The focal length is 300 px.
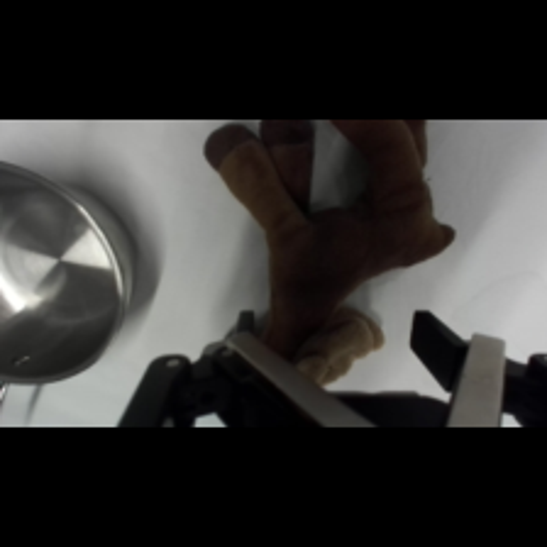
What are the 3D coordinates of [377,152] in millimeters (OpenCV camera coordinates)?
(54, -66, 156)

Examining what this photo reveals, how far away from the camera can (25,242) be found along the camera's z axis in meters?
0.20

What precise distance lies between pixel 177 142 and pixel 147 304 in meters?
0.12

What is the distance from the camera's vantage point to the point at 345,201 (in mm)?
198

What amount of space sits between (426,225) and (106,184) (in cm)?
19.7

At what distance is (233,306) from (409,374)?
0.516ft

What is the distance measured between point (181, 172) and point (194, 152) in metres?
0.01

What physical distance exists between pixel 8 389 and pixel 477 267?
0.38 meters

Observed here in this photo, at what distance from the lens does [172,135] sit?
185 millimetres

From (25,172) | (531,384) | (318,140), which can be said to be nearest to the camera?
(531,384)

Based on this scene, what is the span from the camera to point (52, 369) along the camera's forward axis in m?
0.19

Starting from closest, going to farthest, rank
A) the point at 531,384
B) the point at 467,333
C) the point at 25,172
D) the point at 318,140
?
the point at 531,384, the point at 25,172, the point at 318,140, the point at 467,333

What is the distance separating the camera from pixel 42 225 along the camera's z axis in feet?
0.65

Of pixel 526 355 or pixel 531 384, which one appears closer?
pixel 531 384

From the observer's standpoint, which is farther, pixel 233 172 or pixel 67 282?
pixel 67 282

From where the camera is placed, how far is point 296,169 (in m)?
0.17

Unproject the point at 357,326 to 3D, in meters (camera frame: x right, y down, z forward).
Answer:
(0.052, 0.031, 0.186)

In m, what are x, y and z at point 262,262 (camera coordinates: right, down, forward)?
(-0.009, -0.011, 0.211)

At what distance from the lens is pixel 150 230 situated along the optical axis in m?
0.20

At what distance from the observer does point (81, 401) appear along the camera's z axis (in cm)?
24.5

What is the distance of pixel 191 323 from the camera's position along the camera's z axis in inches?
8.85

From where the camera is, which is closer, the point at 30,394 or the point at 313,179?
the point at 313,179

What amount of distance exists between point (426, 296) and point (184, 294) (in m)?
0.18
